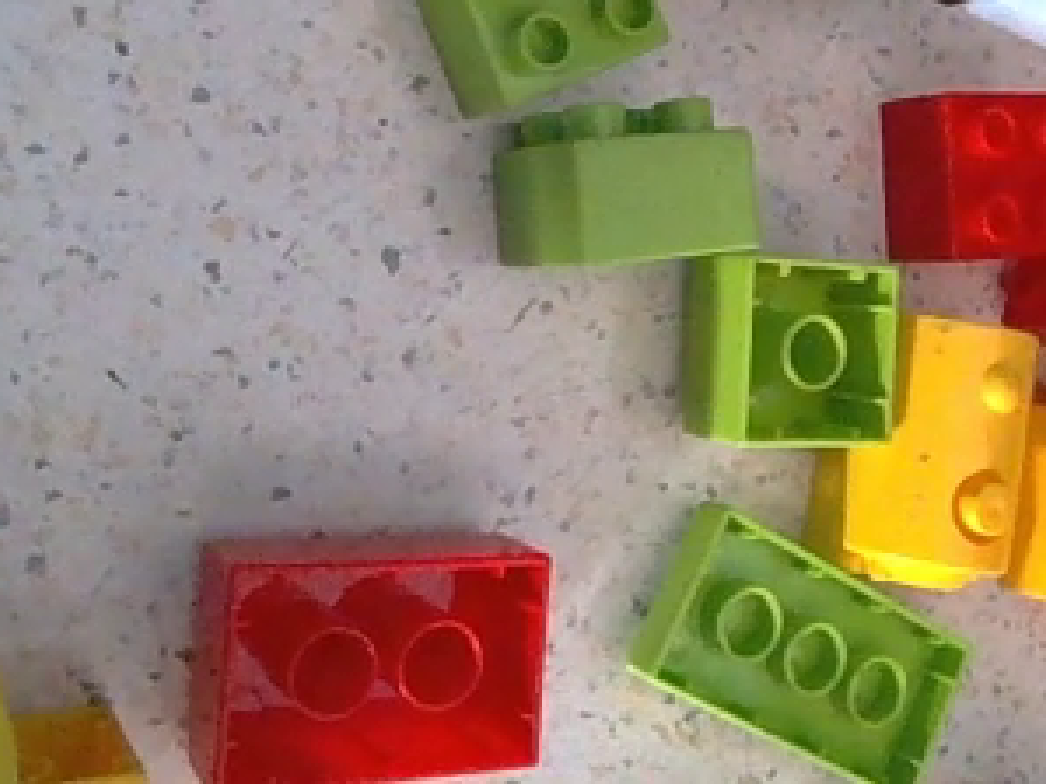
Should a gripper that must stay clear of the red brick at pixel (372, 666) avoid moving right from the long lime brick at pixel (799, 649), as seen by the camera?
A. no
B. yes
Answer: A
If the image were rotated a full 360 degrees, which side would the long lime brick at pixel (799, 649) be on, left or right?
A. right
B. left
Answer: A
